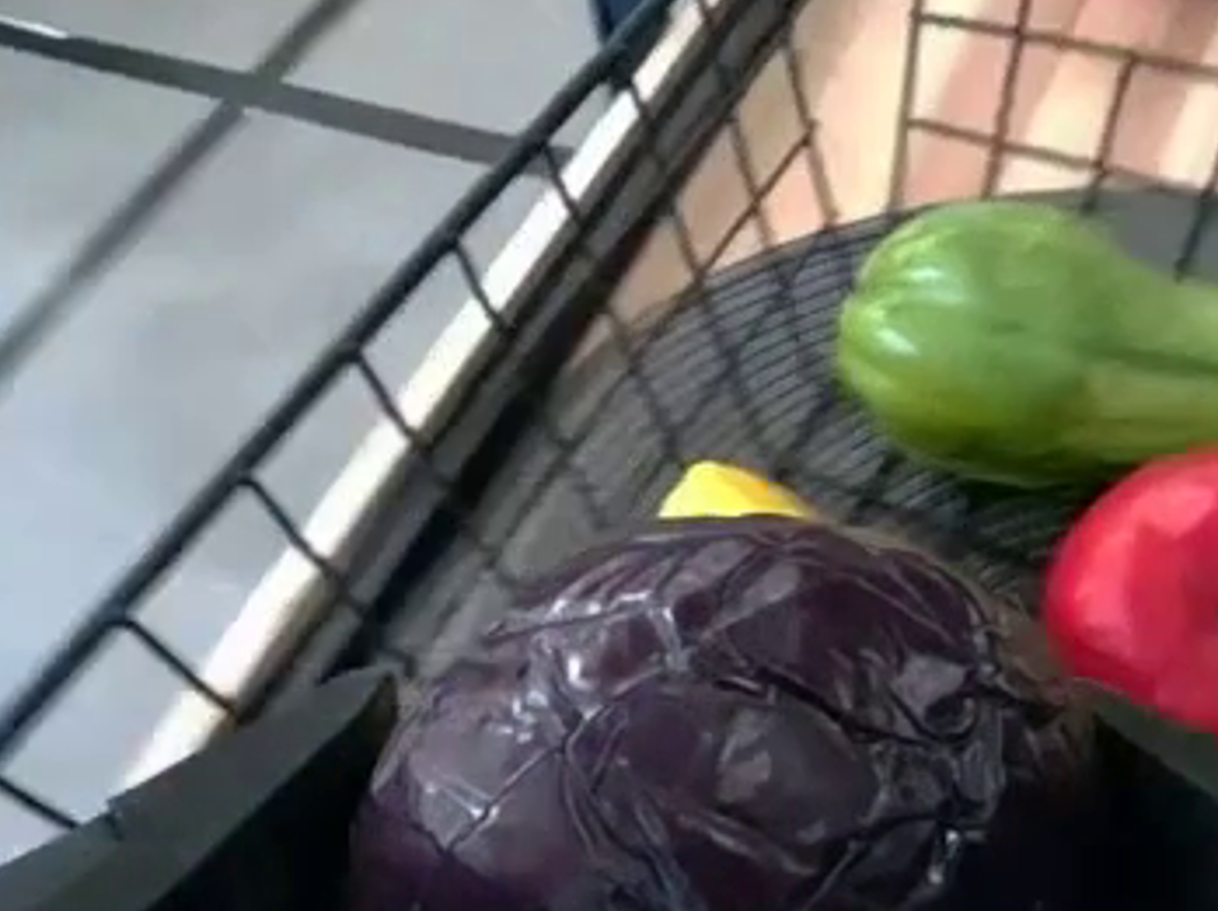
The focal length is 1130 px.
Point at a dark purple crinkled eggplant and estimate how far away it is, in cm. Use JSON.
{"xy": [713, 821], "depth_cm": 7.4}
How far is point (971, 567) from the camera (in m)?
0.28
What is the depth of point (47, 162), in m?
1.87
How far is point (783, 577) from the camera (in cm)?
8.5
